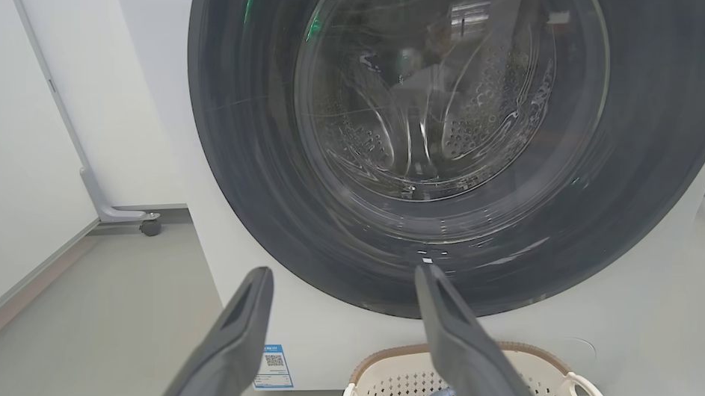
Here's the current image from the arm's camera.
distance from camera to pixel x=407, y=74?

371 mm

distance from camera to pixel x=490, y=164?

406 mm

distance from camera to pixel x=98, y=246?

1014 mm

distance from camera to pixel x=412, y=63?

366 mm

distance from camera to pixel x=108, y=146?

1012 mm

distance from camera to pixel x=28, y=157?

875 mm

